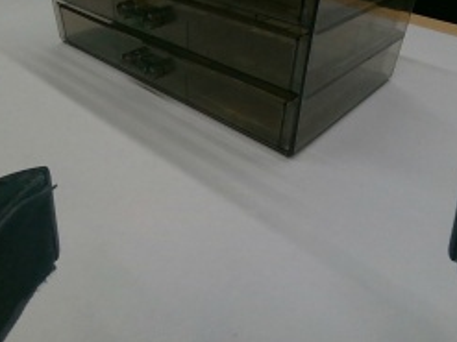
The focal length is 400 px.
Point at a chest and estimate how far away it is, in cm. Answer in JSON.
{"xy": [224, 26], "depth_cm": 21.1}
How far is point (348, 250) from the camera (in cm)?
16.9
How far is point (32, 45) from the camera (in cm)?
33.7
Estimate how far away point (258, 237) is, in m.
0.175
